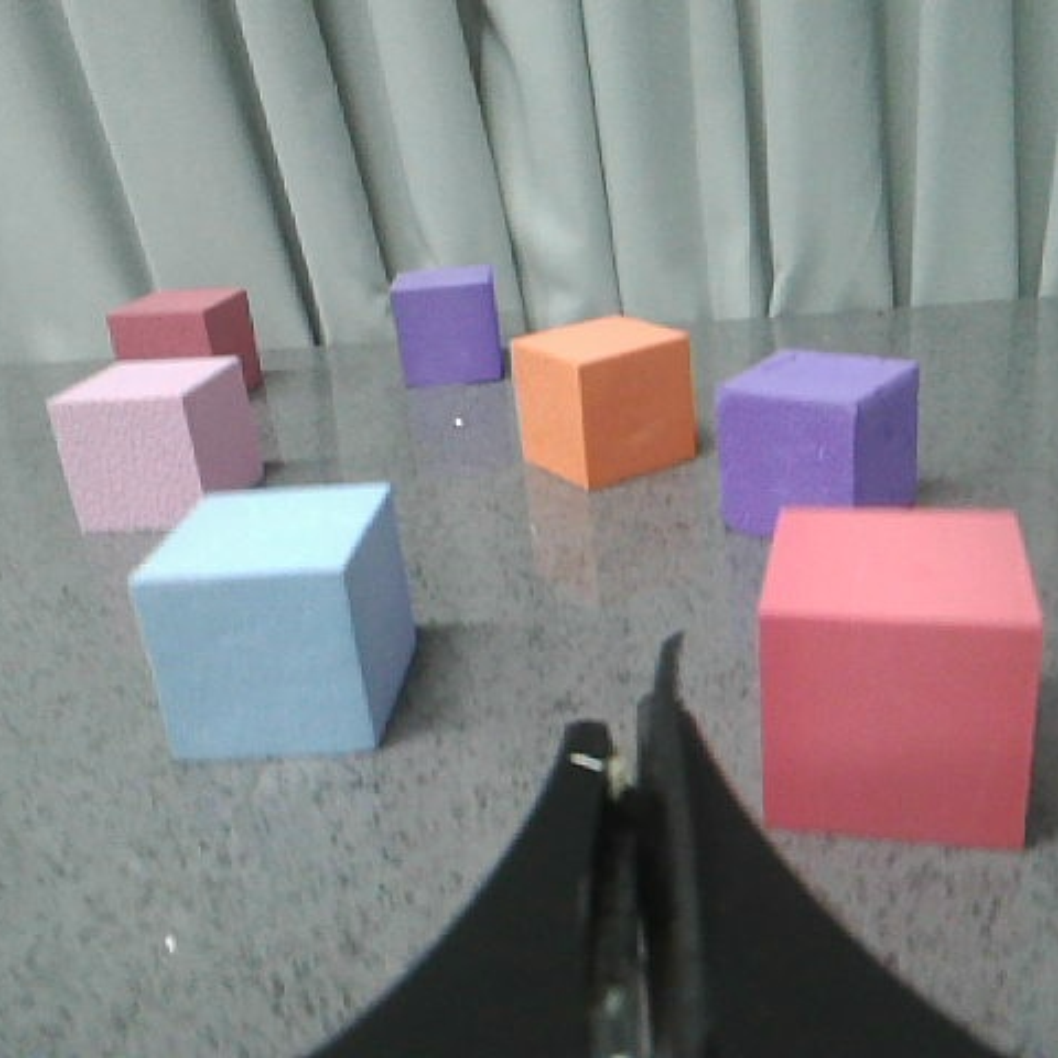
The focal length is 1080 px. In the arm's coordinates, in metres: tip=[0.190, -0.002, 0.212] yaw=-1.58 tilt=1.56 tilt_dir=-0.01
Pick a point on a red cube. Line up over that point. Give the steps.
Red cube: at (900, 616)
Going straight down, the gripper lands: below the image
Offset right in the image ≈ 0.055 m
Offset up in the image ≈ 0.119 m
Image right, in the arm's axes = (cos(yaw), sin(yaw)) = (cos(-1.58), sin(-1.58)) = (-0.009, -1.000)
Image up, in the arm's axes = (-sin(yaw), cos(yaw)) = (1.000, -0.009)
Move = offset right * image right + offset up * image up = 0.055 * (-0.009, -1.000) + 0.119 * (1.000, -0.009) = (0.119, -0.056) m
New position = tip + move = (0.190, -0.002) + (0.119, -0.056) = (0.309, -0.058) m
Length of the move = sqrt(0.119^2 + (-0.056)^2) = 0.132 m
Lined up already (within 0.02 m)? 0.132 >= 0.02, so no
